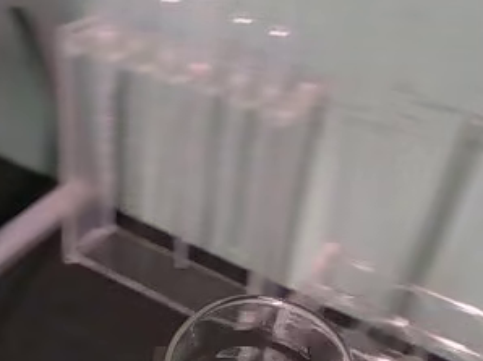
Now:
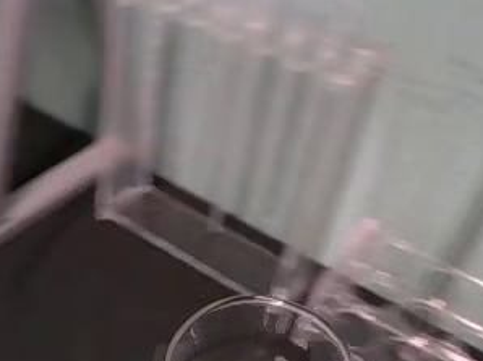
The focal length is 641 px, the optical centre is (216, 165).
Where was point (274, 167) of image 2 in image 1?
[234, 199]
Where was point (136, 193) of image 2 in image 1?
[102, 234]
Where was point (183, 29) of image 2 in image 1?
[132, 75]
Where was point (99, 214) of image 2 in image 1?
[67, 258]
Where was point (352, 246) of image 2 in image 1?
[315, 270]
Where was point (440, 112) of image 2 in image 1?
[385, 136]
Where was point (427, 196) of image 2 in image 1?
[381, 217]
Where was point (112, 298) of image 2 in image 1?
[83, 343]
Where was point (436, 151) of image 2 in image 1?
[386, 173]
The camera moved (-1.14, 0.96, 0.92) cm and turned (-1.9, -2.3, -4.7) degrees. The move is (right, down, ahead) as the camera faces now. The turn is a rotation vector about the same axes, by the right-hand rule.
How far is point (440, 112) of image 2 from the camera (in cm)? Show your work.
Match in image 1: (385, 136)
Lens distortion: small
With the camera's turn undone = (385, 136) rotated by (1.9, 2.3, 4.7) degrees = (416, 129)
Parallax in x = 416 - 440 = -24 px
Pixels from centre = 416 - 216 = 200 px
Depth = (focal length · move right - pixels from centre · move ahead) / parallax = (641 · (-1.14) - 200 · 0.92) / (-24) = (-730.74 - 184) / (-24) = -914.74 / (-24) = 38.1 cm
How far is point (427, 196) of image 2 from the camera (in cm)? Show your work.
Match in image 1: (381, 217)
Lens distortion: small
With the camera's turn undone = (381, 217) rotated by (1.9, 2.3, 4.7) degrees = (404, 211)
Parallax in x = 404 - 427 = -23 px
Pixels from centre = 404 - 216 = 188 px
Depth = (focal length · move right - pixels from centre · move ahead) / parallax = (641 · (-1.14) - 188 · 0.92) / (-23) = (-730.74 - 172.96) / (-23) = -903.7 / (-23) = 39.3 cm
